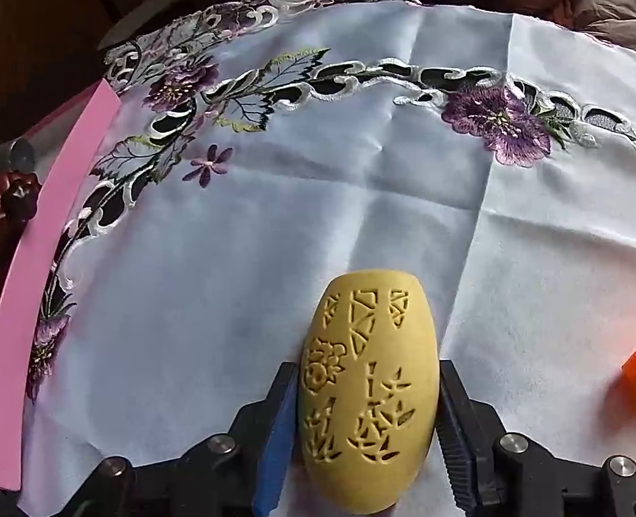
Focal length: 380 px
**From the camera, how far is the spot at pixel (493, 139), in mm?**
Maybe 159 millimetres.

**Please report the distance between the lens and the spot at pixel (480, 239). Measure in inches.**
5.3 inches, roughly.

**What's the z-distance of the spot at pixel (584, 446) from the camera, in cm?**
Roughly 8.9 centimetres.

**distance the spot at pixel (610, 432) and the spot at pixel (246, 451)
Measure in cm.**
Around 11.8 centimetres.

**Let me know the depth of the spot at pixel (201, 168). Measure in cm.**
The spot at pixel (201, 168) sits about 18.8 centimetres away.

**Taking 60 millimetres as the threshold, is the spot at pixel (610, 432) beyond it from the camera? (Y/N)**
Y

